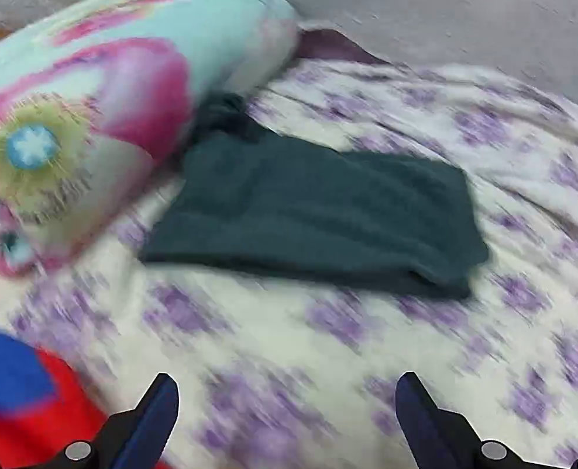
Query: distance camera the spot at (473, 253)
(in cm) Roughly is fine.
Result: 25
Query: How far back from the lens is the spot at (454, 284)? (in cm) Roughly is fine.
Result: 25
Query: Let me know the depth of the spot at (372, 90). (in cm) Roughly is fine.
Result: 40
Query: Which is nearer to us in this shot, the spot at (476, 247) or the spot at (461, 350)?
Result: spot at (461, 350)
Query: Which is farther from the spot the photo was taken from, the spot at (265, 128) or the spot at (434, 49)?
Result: spot at (434, 49)
